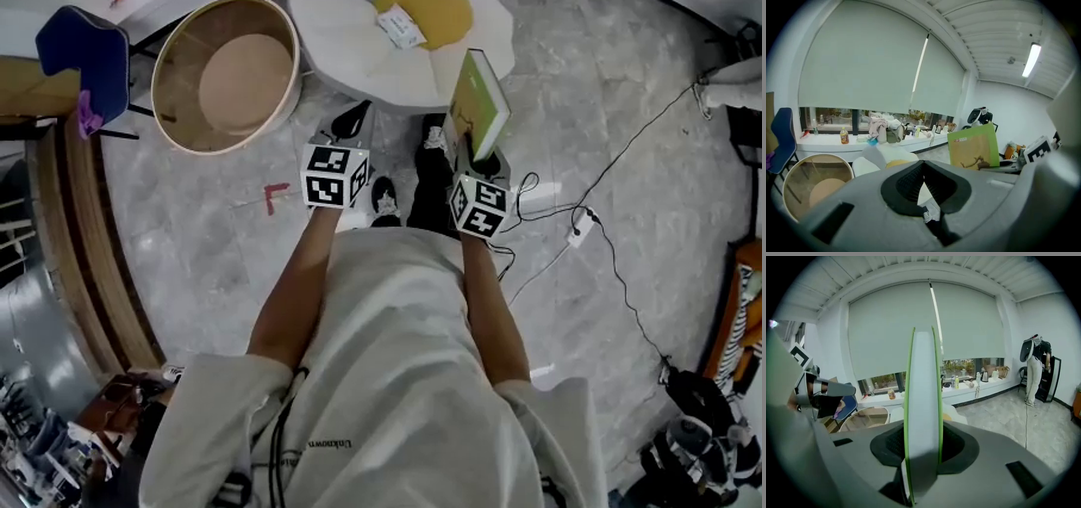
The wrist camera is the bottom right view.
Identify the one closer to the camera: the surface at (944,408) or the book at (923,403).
book at (923,403)

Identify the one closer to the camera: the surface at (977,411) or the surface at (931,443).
surface at (931,443)

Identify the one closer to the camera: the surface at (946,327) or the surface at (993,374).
surface at (946,327)

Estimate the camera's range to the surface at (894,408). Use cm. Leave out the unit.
122.9

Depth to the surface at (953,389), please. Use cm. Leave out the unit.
124.4

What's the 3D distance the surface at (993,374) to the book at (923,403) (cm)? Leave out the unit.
203.3

